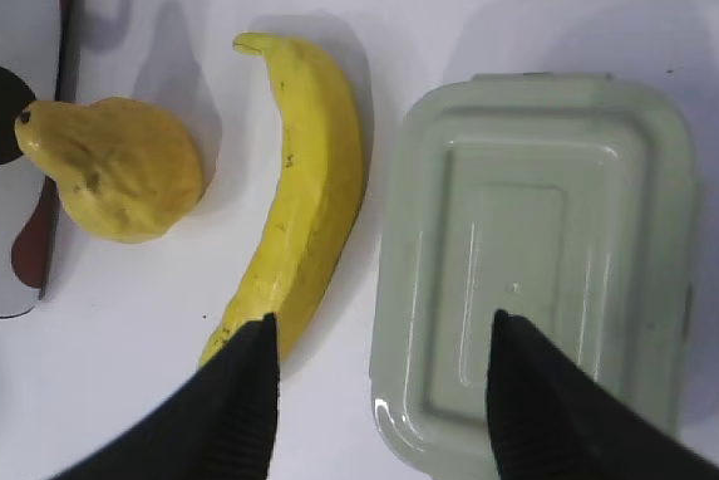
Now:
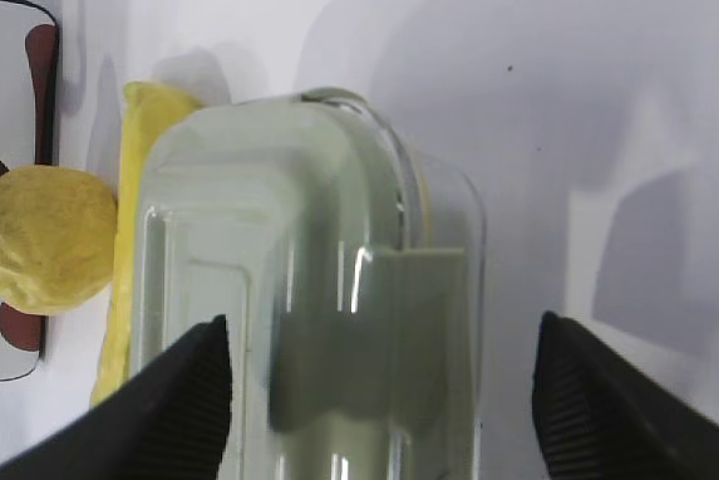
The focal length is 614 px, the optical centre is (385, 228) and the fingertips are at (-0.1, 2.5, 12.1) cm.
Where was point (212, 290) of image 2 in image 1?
[517, 204]
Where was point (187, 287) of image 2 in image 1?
[482, 202]
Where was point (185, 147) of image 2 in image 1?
[484, 99]
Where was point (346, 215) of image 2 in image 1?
[668, 156]
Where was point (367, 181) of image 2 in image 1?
[687, 134]
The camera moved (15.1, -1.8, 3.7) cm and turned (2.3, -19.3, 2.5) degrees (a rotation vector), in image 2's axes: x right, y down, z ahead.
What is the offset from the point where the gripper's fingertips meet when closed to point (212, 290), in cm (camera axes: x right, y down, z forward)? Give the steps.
Same point in image 1: (517, 204)
Lens distortion: small
With the camera's turn undone = (517, 204) rotated by (-2.3, 19.3, -2.5) degrees = (759, 216)
Parallax in x = 759 − 212 = 547 px
Pixels from centre = 759 − 385 = 374 px
Depth = (focal length × move right − pixels from centre × move ahead) / parallax = (614 × 15.1 − 374 × 3.7) / 547 = (9271.4 − 1383.8) / 547 = 7887.6 / 547 = 14.4 cm
Right of the camera = (x − centre x) × depth / focal length = (212 − 385) × 14.4 / 614 = -4.1 cm
Down from the camera = (y − centre y) × depth / focal length = (290 − 228) × 14.4 / 614 = 1.5 cm
Offset = (right, down, depth) − fingertips = (-4.1, 1.5, 14.4) − (-0.1, 2.5, 12.1) = (-4.0, -1.0, 2.3) cm
Between the fingers? no
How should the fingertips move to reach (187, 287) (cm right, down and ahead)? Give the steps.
Same point in image 1: (482, 202)
Lens distortion: small
With the camera's turn undone = (482, 202) rotated by (-2.3, 19.3, -2.5) degrees = (714, 216)
Parallax in x = 714 − 187 = 527 px
Pixels from centre = 714 − 385 = 329 px
Depth = (focal length × move right − pixels from centre × move ahead) / parallax = (614 × 15.1 − 329 × 3.7) / 527 = (9271.4 − 1217.3) / 527 = 8054.1 / 527 = 15.3 cm
Right of the camera = (x − centre x) × depth / focal length = (187 − 385) × 15.3 / 614 = -4.9 cm
Down from the camera = (y − centre y) × depth / focal length = (287 − 228) × 15.3 / 614 = 1.5 cm
Offset = (right, down, depth) − fingertips = (-4.9, 1.5, 15.3) − (-0.1, 2.5, 12.1) = (-4.8, -1.0, 3.2) cm
Between the fingers? no
